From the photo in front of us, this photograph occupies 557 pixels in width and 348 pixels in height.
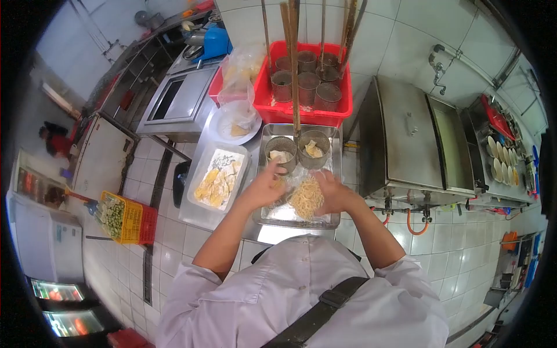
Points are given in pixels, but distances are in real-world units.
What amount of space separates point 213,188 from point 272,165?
27.6 cm

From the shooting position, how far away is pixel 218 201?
2.005 ft

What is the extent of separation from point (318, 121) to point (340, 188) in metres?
0.356

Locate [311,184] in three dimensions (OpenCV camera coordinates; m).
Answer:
(0.091, 0.031, 0.520)

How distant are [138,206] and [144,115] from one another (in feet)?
3.116

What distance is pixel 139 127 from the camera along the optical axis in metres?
0.810

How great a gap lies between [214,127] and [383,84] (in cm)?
83.9

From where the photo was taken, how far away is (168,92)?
89.2cm

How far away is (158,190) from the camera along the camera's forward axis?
1.627m

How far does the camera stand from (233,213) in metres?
0.385

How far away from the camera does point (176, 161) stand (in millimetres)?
1632

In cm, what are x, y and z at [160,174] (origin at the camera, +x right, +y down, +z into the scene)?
(-133.9, 0.9, 168.3)

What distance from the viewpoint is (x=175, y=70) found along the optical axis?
3.078ft

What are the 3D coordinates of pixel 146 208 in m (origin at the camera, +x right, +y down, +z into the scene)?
(-1.325, 0.342, 1.386)

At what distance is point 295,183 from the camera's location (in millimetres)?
613

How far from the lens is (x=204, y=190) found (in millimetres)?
598
